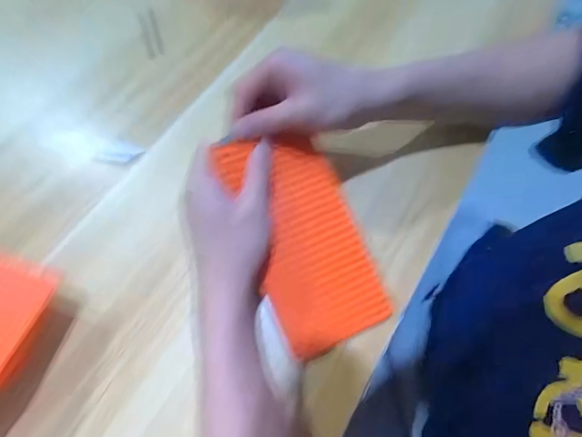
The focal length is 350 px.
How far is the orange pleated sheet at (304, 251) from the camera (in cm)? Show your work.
Opposite edges: (244, 139), (332, 348)
Actual size ≈ 19.7 cm
Size in the image = √((332 − 244)² + (348 − 139)²) = 227 px
Depth = focal length × actual size ÷ size in the image = 350 × 19.7 ÷ 227 = 30.4 cm
